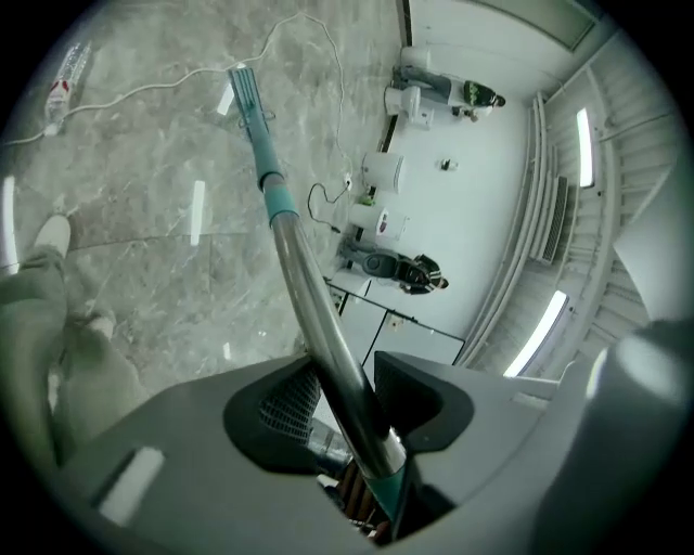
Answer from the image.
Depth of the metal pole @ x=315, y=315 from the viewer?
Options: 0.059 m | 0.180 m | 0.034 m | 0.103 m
0.103 m
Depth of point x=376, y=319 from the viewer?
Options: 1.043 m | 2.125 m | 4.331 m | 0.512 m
2.125 m
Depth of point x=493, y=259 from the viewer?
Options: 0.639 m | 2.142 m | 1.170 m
2.142 m
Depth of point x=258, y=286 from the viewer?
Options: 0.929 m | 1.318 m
0.929 m
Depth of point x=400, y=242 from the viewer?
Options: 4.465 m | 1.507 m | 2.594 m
2.594 m
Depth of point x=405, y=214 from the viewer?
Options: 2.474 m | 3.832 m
2.474 m
